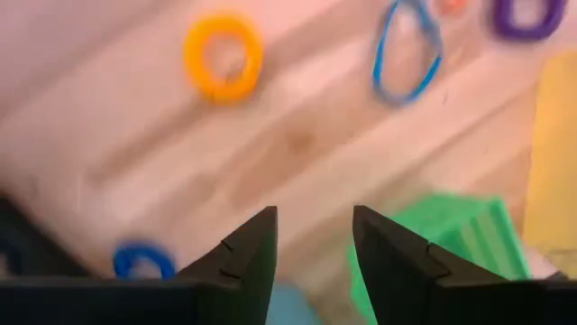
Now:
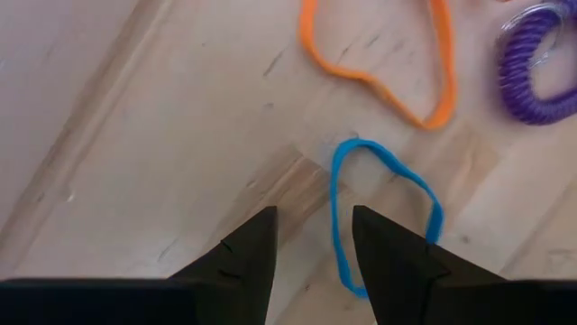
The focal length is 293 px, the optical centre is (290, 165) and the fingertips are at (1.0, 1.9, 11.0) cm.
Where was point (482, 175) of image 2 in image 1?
[467, 62]
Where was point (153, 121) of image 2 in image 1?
out of view
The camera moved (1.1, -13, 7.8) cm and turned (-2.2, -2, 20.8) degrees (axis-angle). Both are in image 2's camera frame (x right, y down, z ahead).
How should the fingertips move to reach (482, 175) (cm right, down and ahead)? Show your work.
In image 1: (467, 62)
Lens distortion: small
With the camera's turn undone = (467, 62) rotated by (2.2, 2, -20.8) degrees = (432, -13)
Shift in y = -13 − 175 = -188 px
Pixels from centre = -13 − 165 = -178 px
Depth = (focal length × move down − pixels from centre × move ahead) ÷ shift = (293 × (-13) − (-178) × 7.8) ÷ (-188) = (-3809 − (-1388.4)) ÷ (-188) = -2420.6 ÷ (-188) = 12.9 cm
Right of the camera = (x − centre x) × depth ÷ focal length = (482 − 290) × 12.9 ÷ 293 = 8.5 cm
Down from the camera = (y − centre y) × depth ÷ focal length = (175 − 165) × 12.9 ÷ 293 = 0.4 cm
Offset = (right, down, depth) − fingertips = (8.5, 0.4, 12.9) − (1.0, 1.9, 11.0) = (7.5, -1.5, 1.9) cm
Would the fingertips close on that exact spot? no
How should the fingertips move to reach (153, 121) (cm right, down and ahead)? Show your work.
In image 1: out of view, so can't triangulate
Depth ≈ 9.4 cm
Right of the camera = (x − centre x) × depth ÷ focal length = (153 − 290) × 9.4 ÷ 293 = -4.4 cm
Down from the camera = (y − centre y) × depth ÷ focal length = (121 − 165) × 9.4 ÷ 293 = -1.4 cm
Offset = (right, down, depth) − fingertips = (-4.4, -1.4, 9.4) − (1.0, 1.9, 11.0) = (-5.4, -3.3, -1.6) cm
Would the fingertips close on that exact spot? no
